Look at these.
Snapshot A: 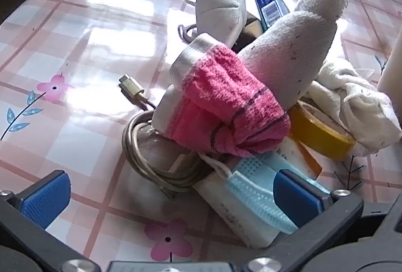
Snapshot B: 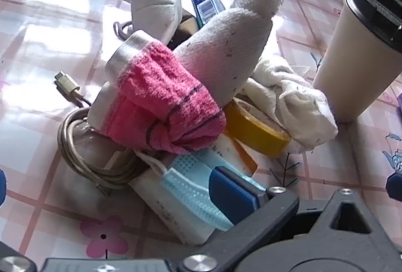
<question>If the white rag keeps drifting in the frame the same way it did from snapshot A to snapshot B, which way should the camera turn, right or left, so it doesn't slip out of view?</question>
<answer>Left</answer>
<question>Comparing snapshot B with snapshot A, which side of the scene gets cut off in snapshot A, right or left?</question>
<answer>Right</answer>
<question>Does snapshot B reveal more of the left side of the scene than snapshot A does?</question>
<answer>No</answer>
